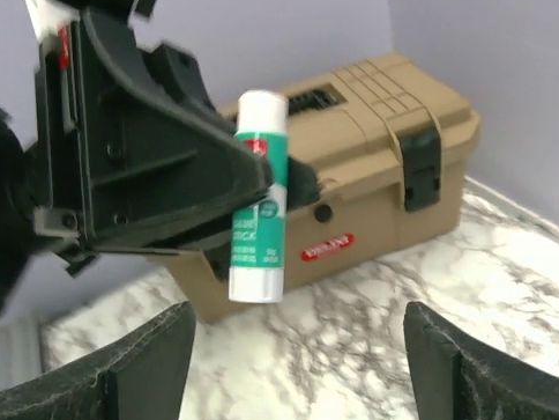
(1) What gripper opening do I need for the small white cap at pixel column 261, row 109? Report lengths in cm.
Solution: Approximately 1.7 centimeters.
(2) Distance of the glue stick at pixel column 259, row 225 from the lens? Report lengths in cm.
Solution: It's about 15.8 centimeters away.
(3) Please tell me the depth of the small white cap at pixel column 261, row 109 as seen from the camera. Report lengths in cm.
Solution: The camera is 15.7 centimeters from the small white cap at pixel column 261, row 109.
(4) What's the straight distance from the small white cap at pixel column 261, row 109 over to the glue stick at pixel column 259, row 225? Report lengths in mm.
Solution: Estimated: 40 millimeters.
